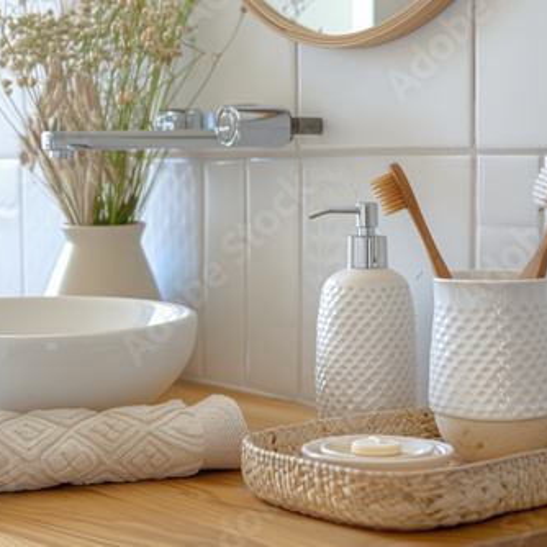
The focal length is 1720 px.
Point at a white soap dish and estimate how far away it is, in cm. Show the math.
Position in the image: (397, 462)
Endpoints: (300, 451), (452, 456)
Size in pixels = sqrt((452 - 300)**2 + (456 - 451)**2) = 152 px
Actual size ~ 10.9 cm
Depth = focal length * actual size / size in pixels = 1720 * 10.9 / 152 = 123.3 cm
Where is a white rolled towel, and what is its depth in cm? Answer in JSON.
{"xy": [48, 447], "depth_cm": 129.7}
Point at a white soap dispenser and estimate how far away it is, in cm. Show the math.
Position in the image: (364, 328)
Endpoints: (364, 411), (366, 202)
Size in pixels = sqrt((366 - 364)**2 + (411 - 202)**2) = 209 px
Actual size ~ 17.0 cm
Depth = focal length * actual size / size in pixels = 1720 * 17.0 / 209 = 139.9 cm
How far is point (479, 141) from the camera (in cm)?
142.3
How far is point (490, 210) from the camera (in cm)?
141.5
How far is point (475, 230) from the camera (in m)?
1.430
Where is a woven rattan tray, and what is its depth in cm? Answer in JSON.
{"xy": [428, 487], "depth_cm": 115.5}
